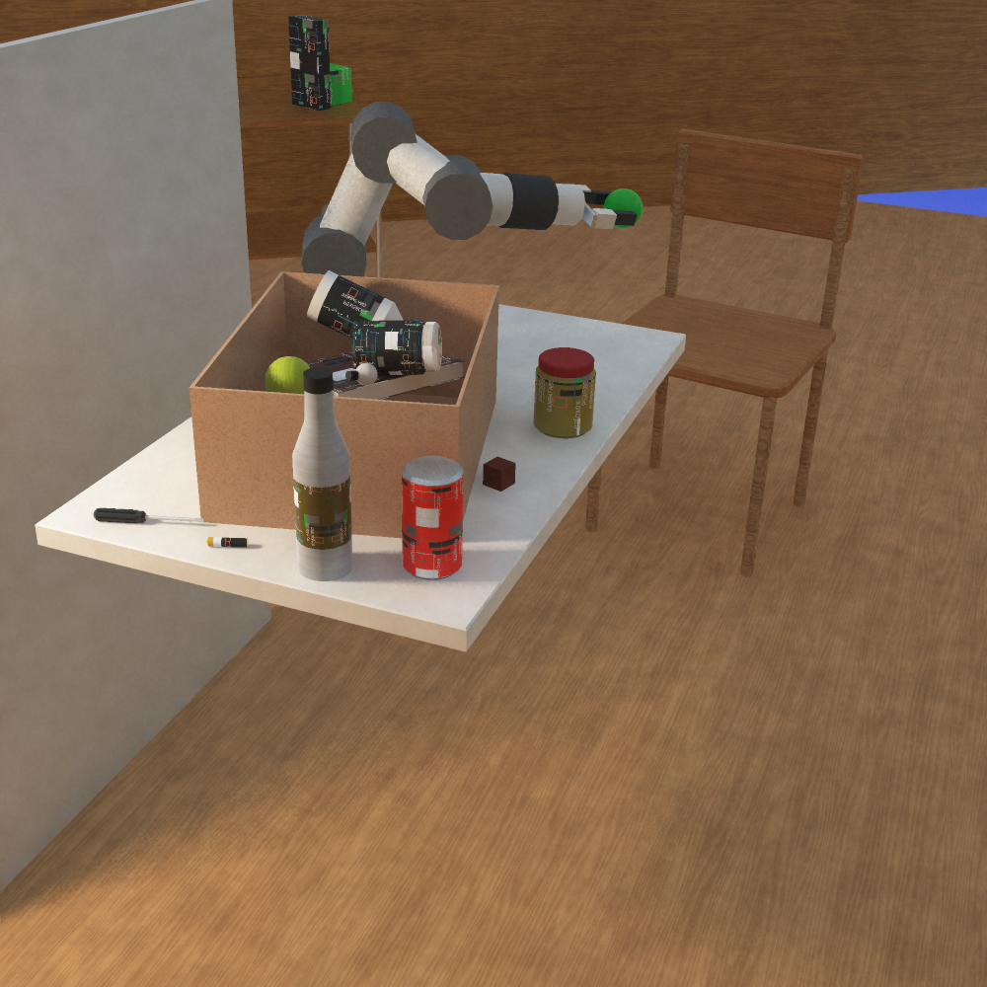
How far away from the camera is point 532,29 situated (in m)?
5.025

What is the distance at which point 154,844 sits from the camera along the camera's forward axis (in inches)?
84.57

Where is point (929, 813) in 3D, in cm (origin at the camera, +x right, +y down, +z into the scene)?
(74.4, 54.7, 226.1)

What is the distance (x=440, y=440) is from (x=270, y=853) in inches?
38.65

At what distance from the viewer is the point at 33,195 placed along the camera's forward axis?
5.936 feet

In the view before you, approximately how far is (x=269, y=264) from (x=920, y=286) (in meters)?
2.310

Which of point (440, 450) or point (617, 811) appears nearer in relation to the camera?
point (440, 450)

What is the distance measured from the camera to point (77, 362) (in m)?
1.971

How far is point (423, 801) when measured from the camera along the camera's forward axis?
2254 millimetres

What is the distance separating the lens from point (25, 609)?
1.969 meters

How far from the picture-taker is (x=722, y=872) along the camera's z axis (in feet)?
6.977

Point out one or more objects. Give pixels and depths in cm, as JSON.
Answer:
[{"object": "block", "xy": [498, 474], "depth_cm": 161.6}, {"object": "can", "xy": [432, 517], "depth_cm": 140.0}]

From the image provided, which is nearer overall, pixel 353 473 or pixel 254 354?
pixel 353 473

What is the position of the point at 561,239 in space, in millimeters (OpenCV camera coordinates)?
(259, -973, 5072)

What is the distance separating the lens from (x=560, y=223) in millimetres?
1873

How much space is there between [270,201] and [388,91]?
1.997 feet

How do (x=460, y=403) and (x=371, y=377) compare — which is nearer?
(x=460, y=403)

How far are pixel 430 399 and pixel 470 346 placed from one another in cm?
9.4
